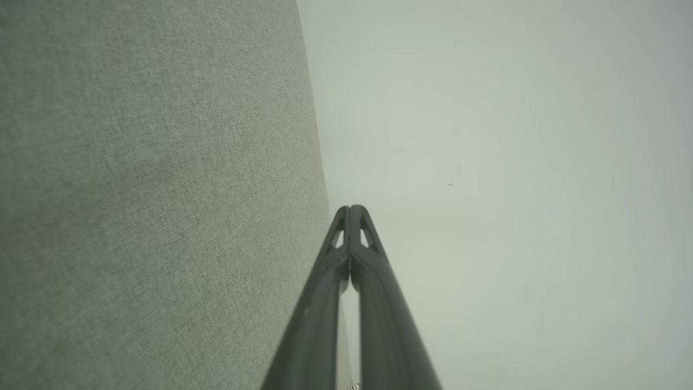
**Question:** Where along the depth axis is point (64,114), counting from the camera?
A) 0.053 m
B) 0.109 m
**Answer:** B)

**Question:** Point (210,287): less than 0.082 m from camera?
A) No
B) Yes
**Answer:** A)

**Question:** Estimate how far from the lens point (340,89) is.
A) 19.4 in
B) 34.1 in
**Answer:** A)

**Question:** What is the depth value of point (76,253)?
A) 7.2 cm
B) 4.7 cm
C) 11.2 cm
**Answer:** C)

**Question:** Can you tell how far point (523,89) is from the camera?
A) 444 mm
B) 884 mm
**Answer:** A)

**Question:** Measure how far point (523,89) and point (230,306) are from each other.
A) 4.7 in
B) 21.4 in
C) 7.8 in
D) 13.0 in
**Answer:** B)

